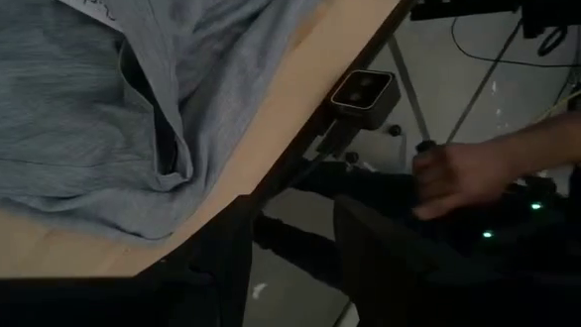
Operator: Tool tip moves 0.038 m along its heading. Still short of the grey cloth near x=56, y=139 afterwards? Reply YES or NO.
Robot: YES.
Operator: Sideways distance, fingertips to the grey cloth?
Robot: 0.132 m to the left.
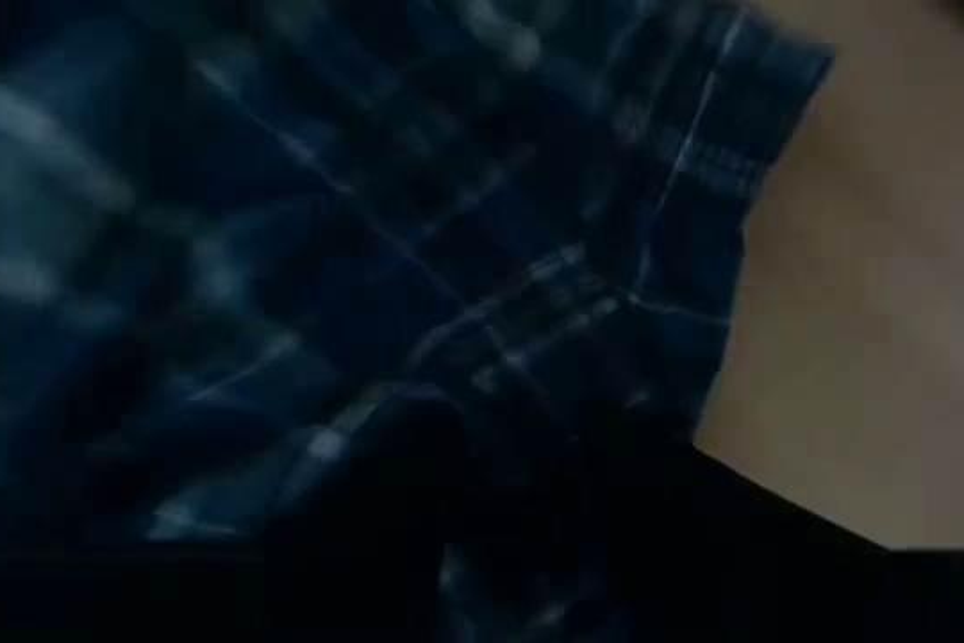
Operator: Tool tip moves 0.01 m along its heading. Still short of the plaid afterwards? Reply YES or NO.
Robot: YES.
Operator: Sideways distance, fingertips to the plaid?
Robot: 0.049 m to the left.
